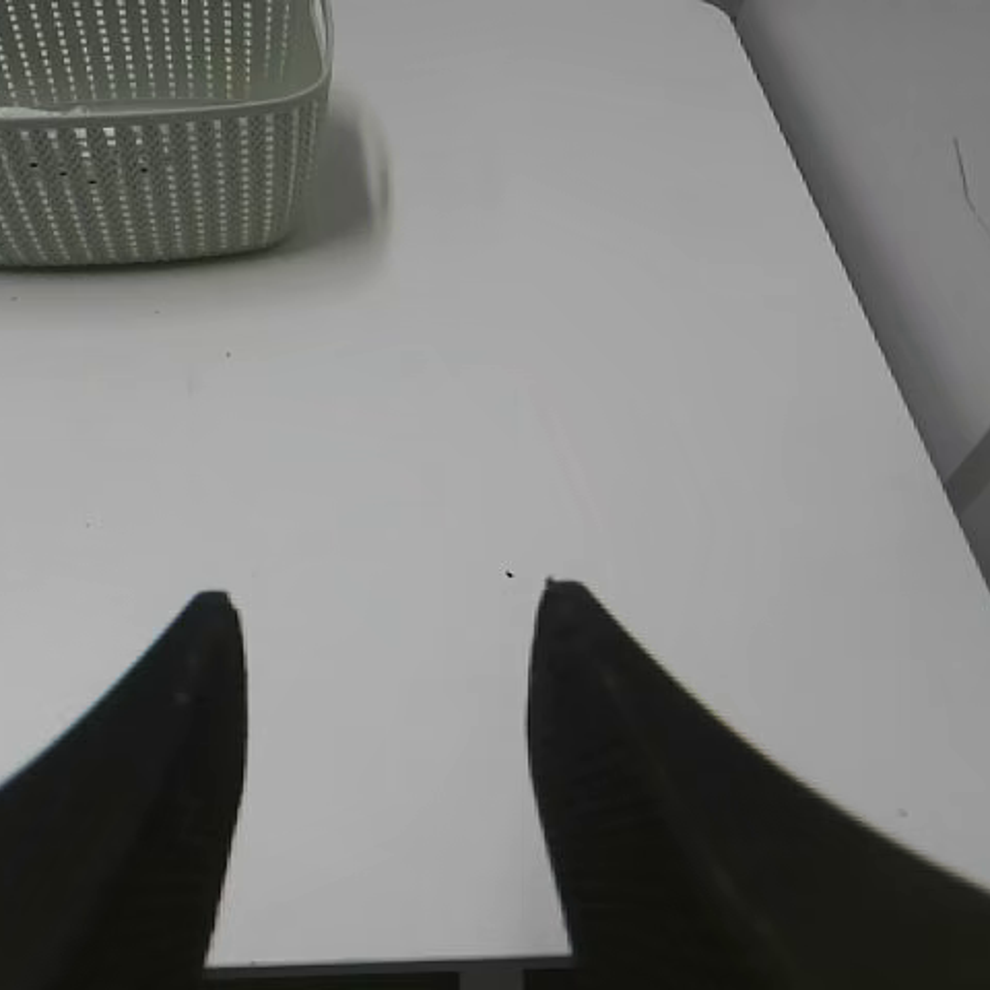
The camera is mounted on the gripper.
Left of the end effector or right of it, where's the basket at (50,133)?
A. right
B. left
B
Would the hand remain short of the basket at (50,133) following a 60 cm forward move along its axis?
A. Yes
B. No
B
